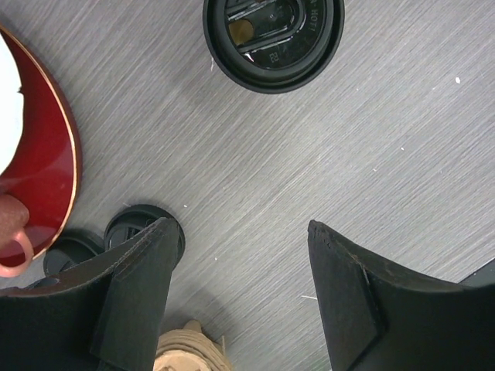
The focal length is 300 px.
If the camera were level and pointing due north, would the pink mug be toward the east or west?
(a) west
(b) east

a

Which sideways error, right or left from the camera's view, does the pink mug have when the gripper is the reference?
(a) left
(b) right

a

